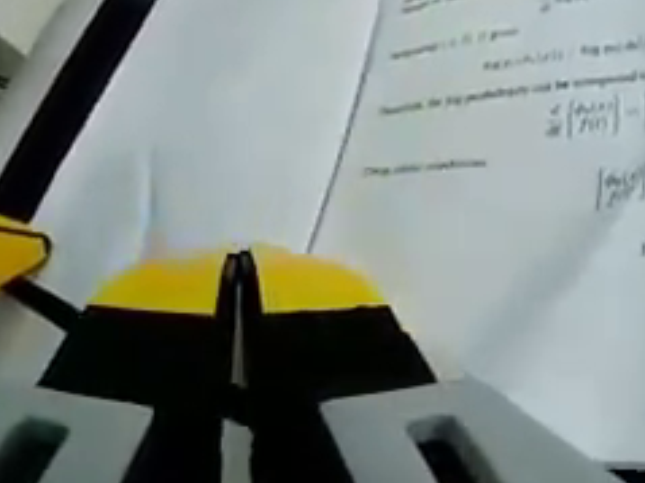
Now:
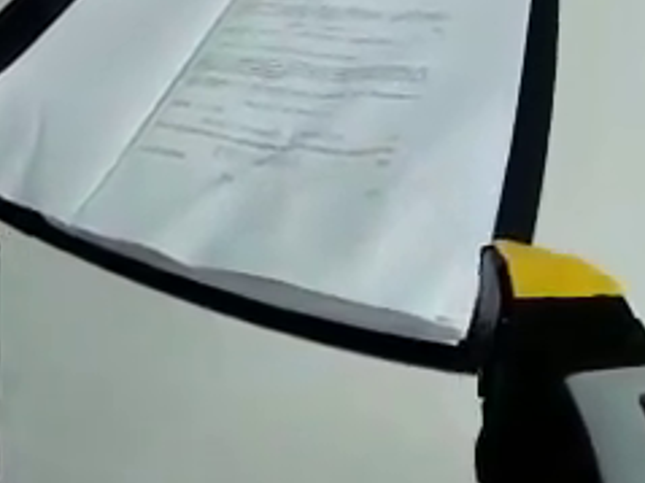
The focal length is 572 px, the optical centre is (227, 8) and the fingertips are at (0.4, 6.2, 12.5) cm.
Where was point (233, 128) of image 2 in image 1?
[562, 59]
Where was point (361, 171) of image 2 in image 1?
out of view
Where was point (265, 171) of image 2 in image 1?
out of view
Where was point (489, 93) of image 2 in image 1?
out of view
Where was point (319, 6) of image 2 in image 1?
out of view
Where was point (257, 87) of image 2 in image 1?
out of view
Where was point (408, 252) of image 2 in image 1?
out of view
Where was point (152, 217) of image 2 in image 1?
[485, 345]
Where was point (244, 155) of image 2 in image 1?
[626, 108]
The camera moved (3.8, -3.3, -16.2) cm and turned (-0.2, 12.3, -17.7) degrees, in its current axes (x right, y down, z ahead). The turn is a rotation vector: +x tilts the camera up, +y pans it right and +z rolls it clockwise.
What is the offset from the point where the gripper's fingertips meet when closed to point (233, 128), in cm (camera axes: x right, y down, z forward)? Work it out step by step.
Match in image 1: (562, 59)
Lens distortion: too large to triangulate
Depth ≈ 27.5 cm
Right of the camera = (x − centre x) × depth / focal length = (233 − 227) × 27.5 / 572 = 0.3 cm
Down from the camera = (y − centre y) × depth / focal length = (128 − 8) × 27.5 / 572 = 5.8 cm
Offset = (right, down, depth) − fingertips = (0.3, 5.8, 27.5) − (0.4, 6.2, 12.5) = (-0.1, -0.4, 15.0) cm
If I closed now, would that point be between the fingertips? no
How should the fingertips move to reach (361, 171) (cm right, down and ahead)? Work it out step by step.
Match in image 1: out of view, so can't triangulate
Depth ≈ 22.0 cm
Right of the camera ≈ 5.4 cm
Down from the camera ≈ 6.6 cm
Offset = (right, down, depth) − fingertips = (5.4, 6.6, 22.0) − (0.4, 6.2, 12.5) = (5.0, 0.4, 9.5) cm
If I closed now, would that point be between the fingertips? no
